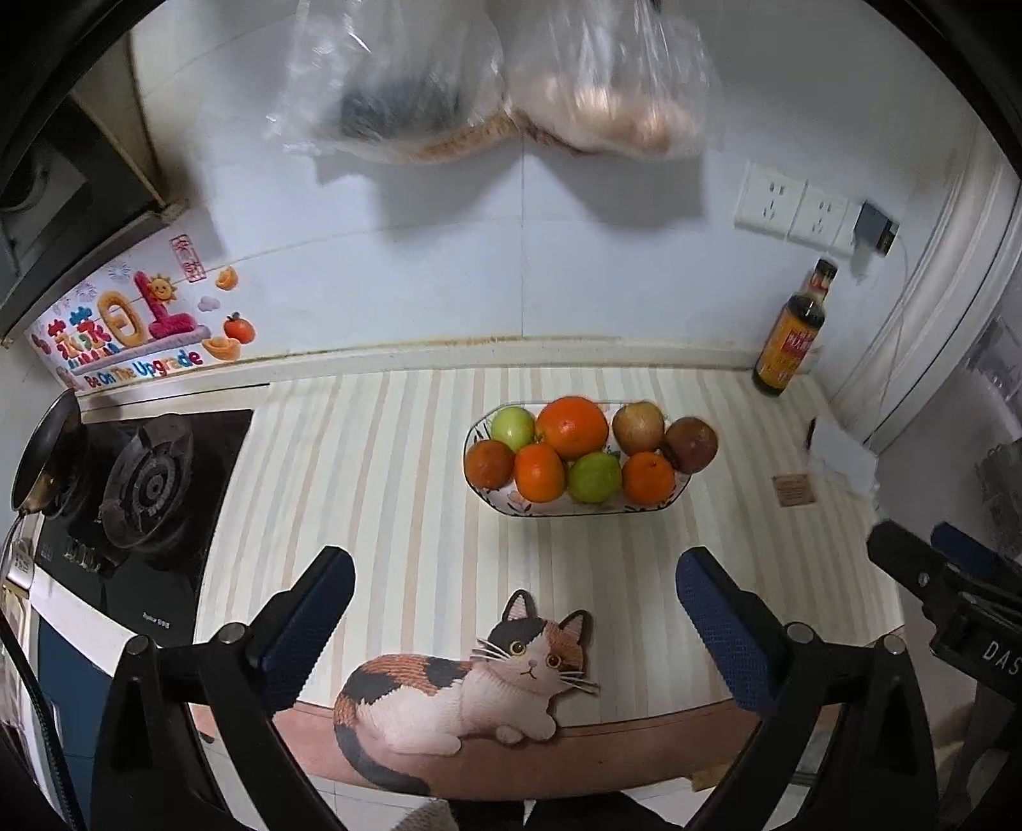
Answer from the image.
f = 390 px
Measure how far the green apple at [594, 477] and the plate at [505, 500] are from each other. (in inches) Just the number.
4
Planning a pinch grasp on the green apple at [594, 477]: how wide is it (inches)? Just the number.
2
